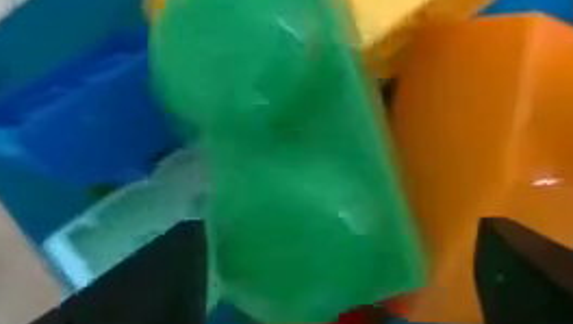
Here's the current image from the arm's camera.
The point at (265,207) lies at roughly 4.7 inches from the camera.
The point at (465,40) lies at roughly 5.7 inches from the camera.
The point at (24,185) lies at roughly 5.9 inches from the camera.
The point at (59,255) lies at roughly 5.4 inches from the camera.
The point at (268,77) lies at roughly 4.5 inches from the camera.
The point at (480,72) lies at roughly 5.5 inches from the camera.
